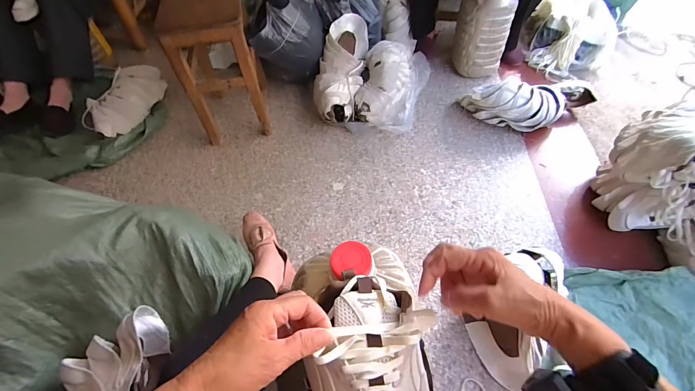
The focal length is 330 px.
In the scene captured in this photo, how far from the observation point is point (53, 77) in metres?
1.21

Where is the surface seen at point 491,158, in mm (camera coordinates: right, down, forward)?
(481, -122, 1102)

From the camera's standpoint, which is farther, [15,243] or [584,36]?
[584,36]

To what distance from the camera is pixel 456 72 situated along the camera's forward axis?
1446 mm

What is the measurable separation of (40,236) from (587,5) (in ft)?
6.86

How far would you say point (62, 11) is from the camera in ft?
3.87

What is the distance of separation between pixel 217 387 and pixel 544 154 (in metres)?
1.18

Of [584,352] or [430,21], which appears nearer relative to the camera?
[584,352]

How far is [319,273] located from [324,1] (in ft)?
3.63

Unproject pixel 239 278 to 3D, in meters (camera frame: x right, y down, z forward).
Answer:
(-0.245, 0.188, 0.748)

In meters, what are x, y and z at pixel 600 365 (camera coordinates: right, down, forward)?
(0.205, 0.138, 0.268)

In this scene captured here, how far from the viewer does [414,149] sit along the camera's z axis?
3.735 feet

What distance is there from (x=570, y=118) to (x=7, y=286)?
5.231ft

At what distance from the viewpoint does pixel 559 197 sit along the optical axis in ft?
3.31

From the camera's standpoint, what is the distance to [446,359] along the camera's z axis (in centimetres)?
73.8

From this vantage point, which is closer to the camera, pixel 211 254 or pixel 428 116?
pixel 211 254

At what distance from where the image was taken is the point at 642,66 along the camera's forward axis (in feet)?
5.14

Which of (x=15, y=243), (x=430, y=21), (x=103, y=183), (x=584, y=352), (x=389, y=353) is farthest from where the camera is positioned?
(x=430, y=21)

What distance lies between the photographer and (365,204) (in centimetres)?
99.9

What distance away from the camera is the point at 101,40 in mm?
1356

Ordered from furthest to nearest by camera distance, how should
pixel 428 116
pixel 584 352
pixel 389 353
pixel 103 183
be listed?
pixel 428 116 > pixel 103 183 > pixel 389 353 > pixel 584 352

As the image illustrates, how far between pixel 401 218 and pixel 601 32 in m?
1.20

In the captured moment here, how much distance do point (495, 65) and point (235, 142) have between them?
1.07 meters
